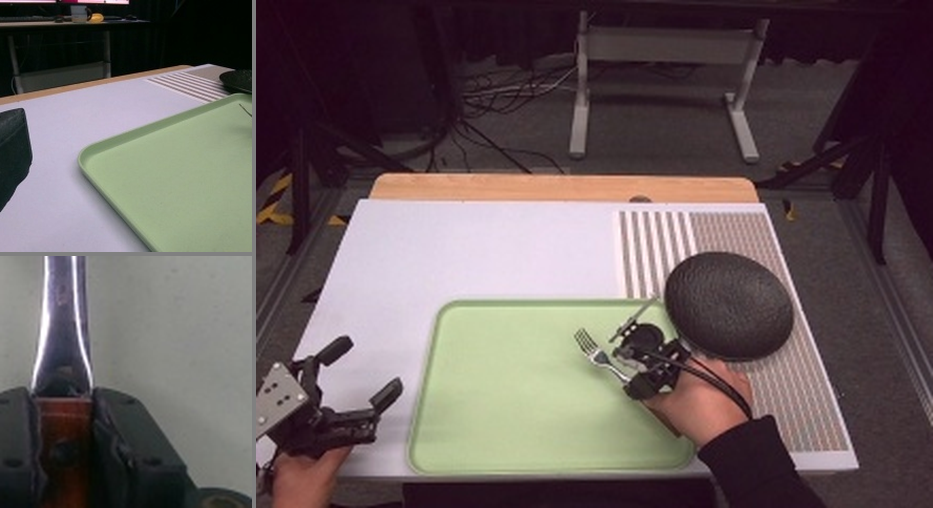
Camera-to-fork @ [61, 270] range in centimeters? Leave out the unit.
8.9
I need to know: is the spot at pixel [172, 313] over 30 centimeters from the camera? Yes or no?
No
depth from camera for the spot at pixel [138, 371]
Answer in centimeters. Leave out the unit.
12.9
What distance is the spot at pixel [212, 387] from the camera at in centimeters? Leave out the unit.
13.2
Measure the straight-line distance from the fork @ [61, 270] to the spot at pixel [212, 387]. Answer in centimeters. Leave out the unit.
5.8
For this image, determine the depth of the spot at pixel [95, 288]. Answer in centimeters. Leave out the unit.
12.6
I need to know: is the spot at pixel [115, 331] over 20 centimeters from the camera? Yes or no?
No
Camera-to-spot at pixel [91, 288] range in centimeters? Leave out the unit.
12.6
